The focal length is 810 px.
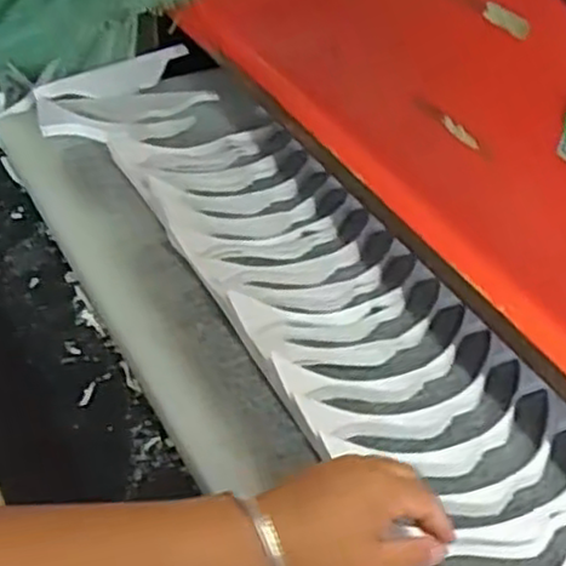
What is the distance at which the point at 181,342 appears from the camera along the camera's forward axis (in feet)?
2.314

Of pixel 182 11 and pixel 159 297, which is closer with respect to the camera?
pixel 159 297

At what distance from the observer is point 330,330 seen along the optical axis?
2.315 ft

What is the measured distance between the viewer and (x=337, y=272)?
767 millimetres

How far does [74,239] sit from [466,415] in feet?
1.384

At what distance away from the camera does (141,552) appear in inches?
16.09

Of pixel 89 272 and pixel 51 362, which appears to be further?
pixel 89 272

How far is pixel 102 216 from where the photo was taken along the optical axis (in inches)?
32.26

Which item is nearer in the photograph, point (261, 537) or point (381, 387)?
point (261, 537)

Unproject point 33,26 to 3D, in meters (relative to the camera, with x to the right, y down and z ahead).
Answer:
(-0.294, -0.299, 0.984)

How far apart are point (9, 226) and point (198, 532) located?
51.5cm

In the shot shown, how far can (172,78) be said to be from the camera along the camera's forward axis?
3.267 feet

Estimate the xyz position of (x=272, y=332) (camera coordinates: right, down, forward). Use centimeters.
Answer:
(-0.9, 4.3, 68.8)

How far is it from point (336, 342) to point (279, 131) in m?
0.326

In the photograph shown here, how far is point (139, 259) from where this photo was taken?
2.553 feet

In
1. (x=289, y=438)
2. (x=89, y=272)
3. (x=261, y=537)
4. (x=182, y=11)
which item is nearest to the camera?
(x=261, y=537)

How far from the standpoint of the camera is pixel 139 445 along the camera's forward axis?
653 mm

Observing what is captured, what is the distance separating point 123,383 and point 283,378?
0.500 feet

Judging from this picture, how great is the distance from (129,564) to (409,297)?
0.415 m

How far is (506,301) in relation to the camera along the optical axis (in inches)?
30.57

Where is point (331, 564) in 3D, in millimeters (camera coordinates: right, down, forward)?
(28, 162, 453)

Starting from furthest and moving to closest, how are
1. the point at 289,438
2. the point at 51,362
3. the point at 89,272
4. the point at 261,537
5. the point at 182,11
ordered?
the point at 182,11
the point at 89,272
the point at 51,362
the point at 289,438
the point at 261,537

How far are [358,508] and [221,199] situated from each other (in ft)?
1.494
